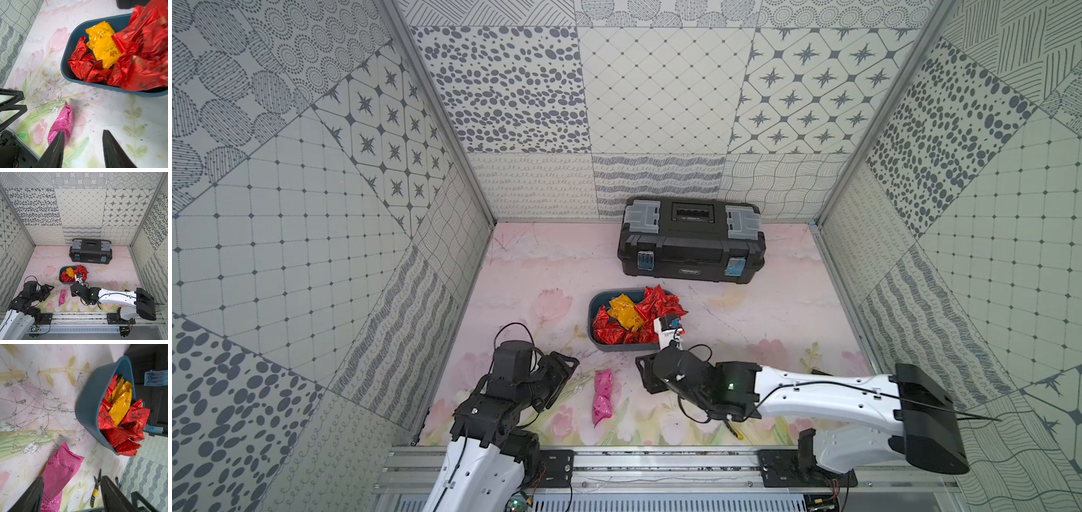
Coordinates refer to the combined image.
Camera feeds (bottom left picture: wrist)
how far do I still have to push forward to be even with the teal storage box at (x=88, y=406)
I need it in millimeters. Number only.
118
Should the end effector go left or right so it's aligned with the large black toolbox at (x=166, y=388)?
right
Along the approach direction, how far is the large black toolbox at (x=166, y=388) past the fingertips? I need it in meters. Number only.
0.246
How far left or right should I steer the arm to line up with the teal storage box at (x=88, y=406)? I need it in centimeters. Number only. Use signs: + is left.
-3.0
